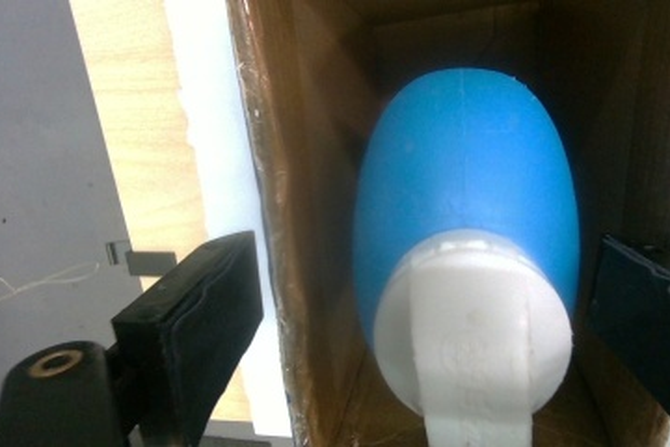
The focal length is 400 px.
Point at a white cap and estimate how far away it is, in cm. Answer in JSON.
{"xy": [475, 332], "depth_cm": 6.0}
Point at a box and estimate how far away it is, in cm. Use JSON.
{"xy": [620, 60], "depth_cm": 11.4}
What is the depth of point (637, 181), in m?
0.10
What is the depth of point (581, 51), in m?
0.15
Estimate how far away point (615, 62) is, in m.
0.12
